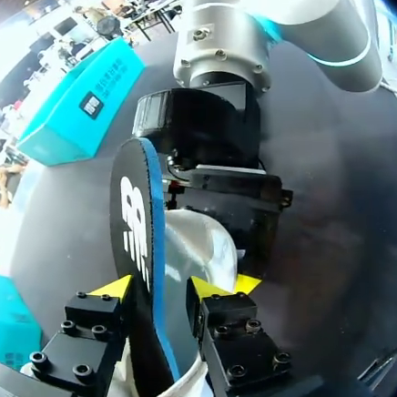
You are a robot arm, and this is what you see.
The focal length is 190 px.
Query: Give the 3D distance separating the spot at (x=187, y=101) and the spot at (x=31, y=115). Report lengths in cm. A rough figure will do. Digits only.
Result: 143
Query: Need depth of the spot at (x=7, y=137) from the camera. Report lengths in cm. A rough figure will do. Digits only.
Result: 259
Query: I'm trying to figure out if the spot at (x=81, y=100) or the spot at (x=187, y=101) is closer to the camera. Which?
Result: spot at (x=187, y=101)
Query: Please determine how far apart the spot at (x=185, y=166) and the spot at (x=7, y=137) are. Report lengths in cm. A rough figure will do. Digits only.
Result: 509
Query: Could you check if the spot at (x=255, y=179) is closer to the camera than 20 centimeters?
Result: Yes
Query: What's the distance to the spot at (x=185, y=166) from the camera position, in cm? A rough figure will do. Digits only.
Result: 13
